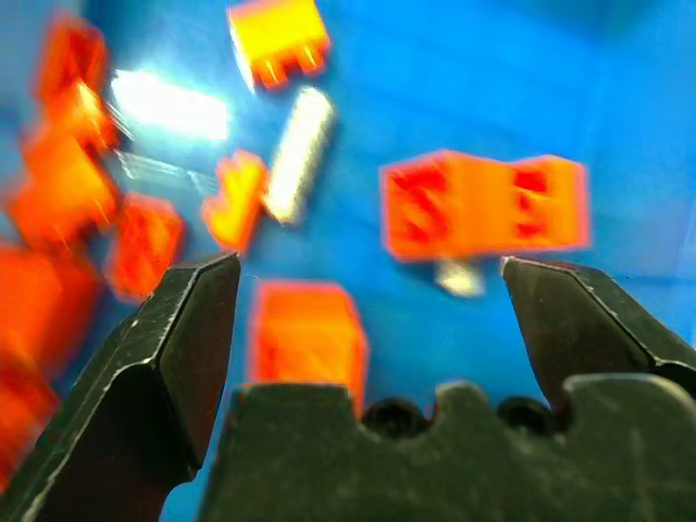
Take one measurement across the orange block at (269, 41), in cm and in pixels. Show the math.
Real span ≈ 3.2 cm
Edge pixels: (238, 53), (323, 23)
Span in pixels = √((323 − 238)² + (53 − 23)²) = 90 px
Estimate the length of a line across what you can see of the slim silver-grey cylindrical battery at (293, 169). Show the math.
Real span ≈ 4.8 cm
Edge pixels: (276, 217), (321, 93)
Span in pixels = √((321 − 276)² + (217 − 93)²) = 132 px
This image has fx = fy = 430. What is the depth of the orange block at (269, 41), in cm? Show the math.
Distance = focal length × real span / span in pixels = 430 × 3.2 / 90 = 15.3 cm
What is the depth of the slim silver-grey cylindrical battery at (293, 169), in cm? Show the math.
Distance = focal length × real span / span in pixels = 430 × 4.8 / 132 = 15.6 cm
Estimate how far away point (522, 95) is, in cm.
17.9
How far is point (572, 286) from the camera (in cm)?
7.7
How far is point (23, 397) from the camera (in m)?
0.124
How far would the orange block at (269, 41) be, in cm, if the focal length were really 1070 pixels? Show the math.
Distance = focal length × real span / span in pixels = 1070 × 3.2 / 90 = 38.0 cm
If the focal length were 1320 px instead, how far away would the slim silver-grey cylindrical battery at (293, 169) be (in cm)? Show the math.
Distance = focal length × real span / span in pixels = 1320 × 4.8 / 132 = 48.0 cm
